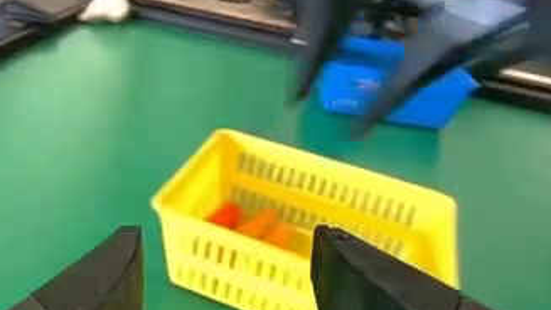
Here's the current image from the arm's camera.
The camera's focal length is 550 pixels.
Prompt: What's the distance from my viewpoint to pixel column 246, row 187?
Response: The depth is 38.1 cm.

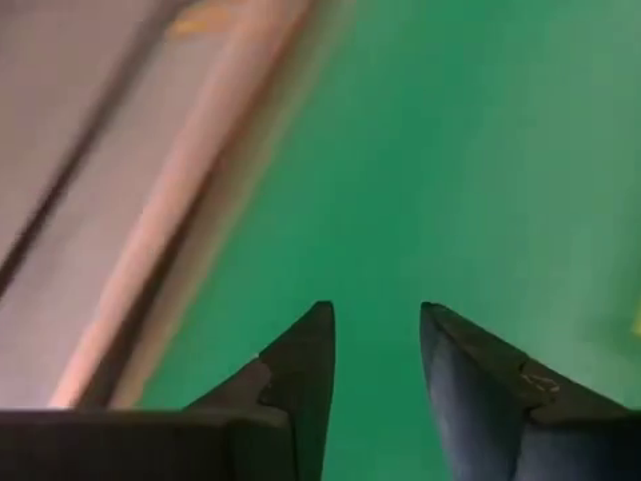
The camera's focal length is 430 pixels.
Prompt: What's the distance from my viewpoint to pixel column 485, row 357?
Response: The depth is 7.3 cm.

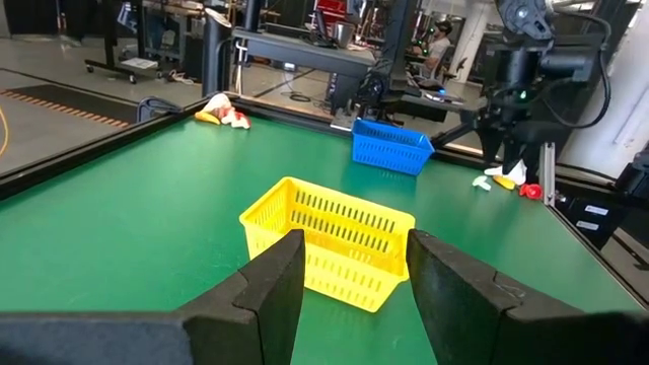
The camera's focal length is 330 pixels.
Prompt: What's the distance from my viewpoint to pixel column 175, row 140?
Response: The depth is 57.4 cm.

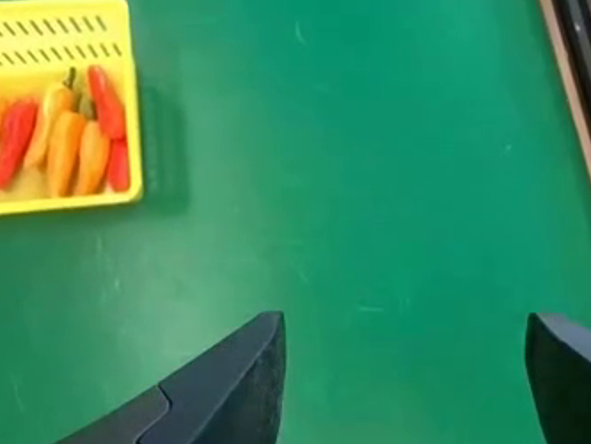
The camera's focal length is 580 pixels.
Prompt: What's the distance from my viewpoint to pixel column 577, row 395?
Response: The depth is 8.3 cm.

